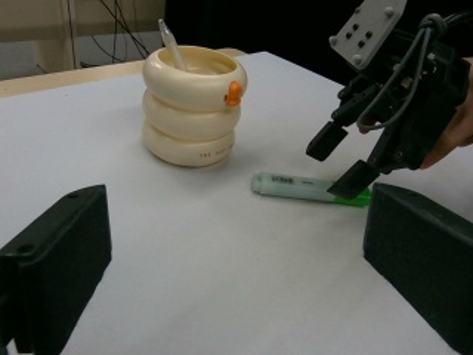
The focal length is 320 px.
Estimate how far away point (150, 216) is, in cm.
27.6
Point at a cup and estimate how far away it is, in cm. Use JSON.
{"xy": [192, 96], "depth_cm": 28.3}
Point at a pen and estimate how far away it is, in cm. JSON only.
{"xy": [166, 33], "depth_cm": 31.6}
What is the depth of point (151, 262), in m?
0.240
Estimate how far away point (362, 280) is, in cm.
25.8
